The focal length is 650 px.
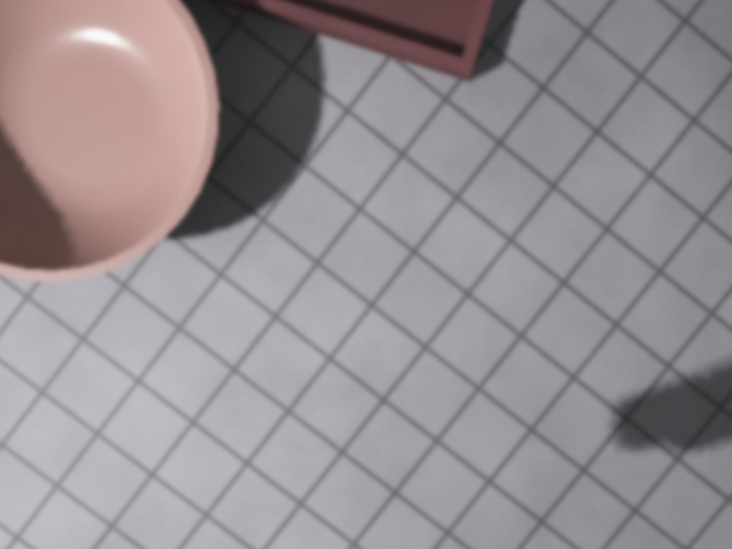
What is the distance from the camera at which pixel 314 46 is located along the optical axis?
0.679 feet

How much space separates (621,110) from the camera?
0.198 metres

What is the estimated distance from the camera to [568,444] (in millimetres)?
208

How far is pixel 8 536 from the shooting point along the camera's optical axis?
231mm

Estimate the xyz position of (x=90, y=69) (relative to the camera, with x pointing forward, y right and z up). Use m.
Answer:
(0.211, -0.084, 0.064)

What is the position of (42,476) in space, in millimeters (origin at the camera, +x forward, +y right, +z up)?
(228, -105, -66)

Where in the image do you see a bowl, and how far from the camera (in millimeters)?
[42, 104], 214 millimeters

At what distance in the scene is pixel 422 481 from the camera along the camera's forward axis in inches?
8.45

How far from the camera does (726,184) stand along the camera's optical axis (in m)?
0.196

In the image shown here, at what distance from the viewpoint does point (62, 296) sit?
0.223 m

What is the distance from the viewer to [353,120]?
8.17 inches
